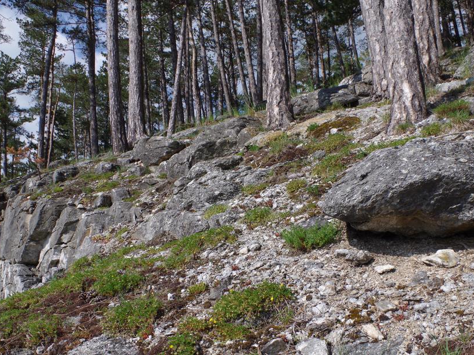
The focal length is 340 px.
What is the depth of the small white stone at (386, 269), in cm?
427.0
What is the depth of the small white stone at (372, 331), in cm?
340.8
